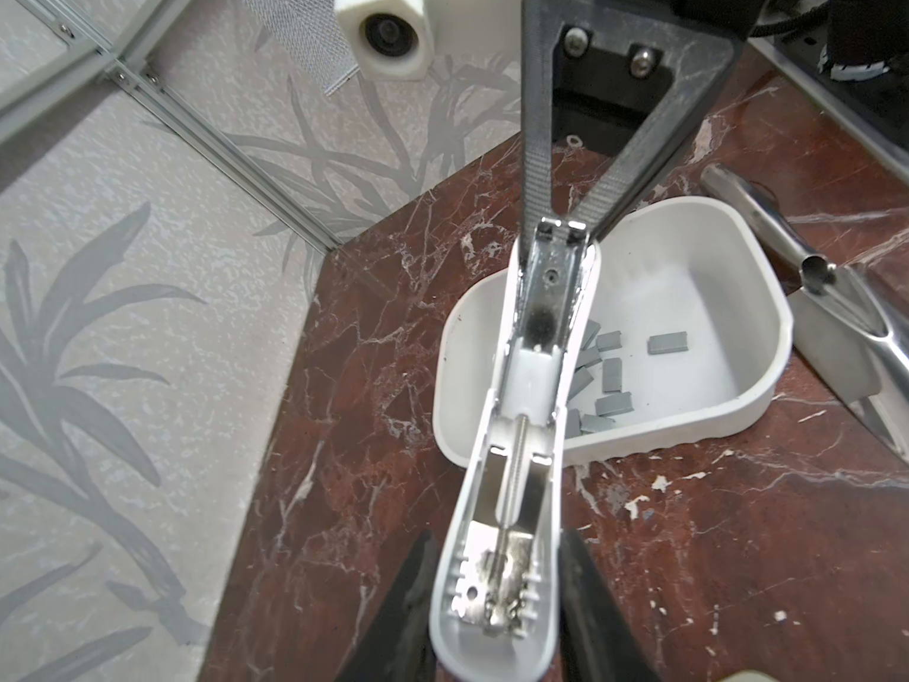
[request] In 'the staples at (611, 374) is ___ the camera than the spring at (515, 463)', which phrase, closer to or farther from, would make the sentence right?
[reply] Farther from
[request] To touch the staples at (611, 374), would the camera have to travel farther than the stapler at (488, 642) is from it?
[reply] Yes
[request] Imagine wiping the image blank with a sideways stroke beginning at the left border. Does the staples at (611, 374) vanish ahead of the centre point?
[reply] No
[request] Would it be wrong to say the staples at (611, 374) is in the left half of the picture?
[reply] Yes
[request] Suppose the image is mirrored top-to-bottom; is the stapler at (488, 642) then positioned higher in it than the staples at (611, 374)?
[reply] Yes
